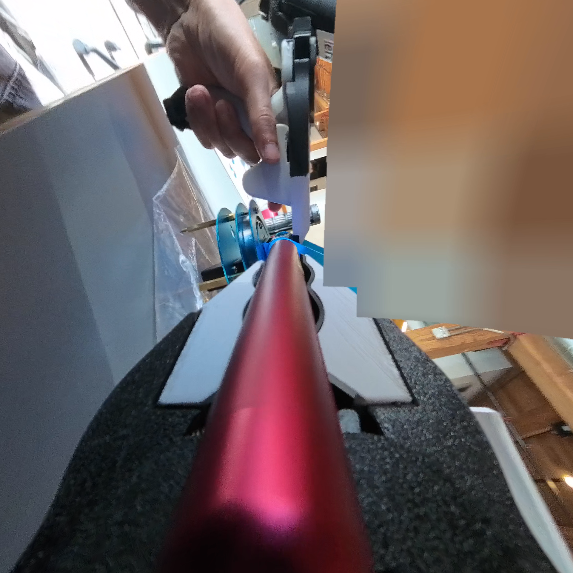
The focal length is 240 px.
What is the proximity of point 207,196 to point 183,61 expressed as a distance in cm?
14.8

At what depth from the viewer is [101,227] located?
0.449ft

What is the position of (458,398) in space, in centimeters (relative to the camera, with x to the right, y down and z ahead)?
(4.5, 3.0, 6.3)

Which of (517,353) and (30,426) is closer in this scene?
(30,426)

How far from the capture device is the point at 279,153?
0.19 meters

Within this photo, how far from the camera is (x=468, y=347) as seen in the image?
8.565ft

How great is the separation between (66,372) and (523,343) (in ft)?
11.31

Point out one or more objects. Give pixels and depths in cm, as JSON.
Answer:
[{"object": "white box", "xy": [77, 217], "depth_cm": 12.4}, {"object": "red powered screwdriver", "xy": [279, 341], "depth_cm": 6.2}]

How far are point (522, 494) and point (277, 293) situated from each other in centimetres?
52.4

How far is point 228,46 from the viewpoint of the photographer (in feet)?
0.56

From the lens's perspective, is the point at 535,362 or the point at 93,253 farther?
the point at 535,362

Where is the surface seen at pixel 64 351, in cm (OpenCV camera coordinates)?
(-9.4, 2.7, 10.2)

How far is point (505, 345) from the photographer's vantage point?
8.761 feet

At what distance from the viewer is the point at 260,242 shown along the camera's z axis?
21.4 centimetres

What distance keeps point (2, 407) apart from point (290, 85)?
0.22 metres

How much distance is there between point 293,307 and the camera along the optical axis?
0.253 feet

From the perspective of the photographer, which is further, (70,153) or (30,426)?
(70,153)

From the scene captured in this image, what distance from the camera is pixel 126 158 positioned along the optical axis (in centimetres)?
17.6
